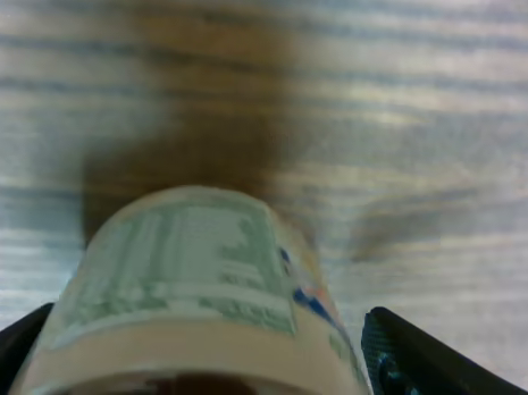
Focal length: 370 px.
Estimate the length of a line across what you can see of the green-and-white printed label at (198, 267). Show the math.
Physical size ~ 4.3 cm
Endpoints: (78, 273), (280, 263)
Apparent size = sqrt((280 - 78)**2 + (273 - 263)**2) = 202 px
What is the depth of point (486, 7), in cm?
8.1
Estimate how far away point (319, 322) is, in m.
0.065
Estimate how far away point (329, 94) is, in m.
0.089
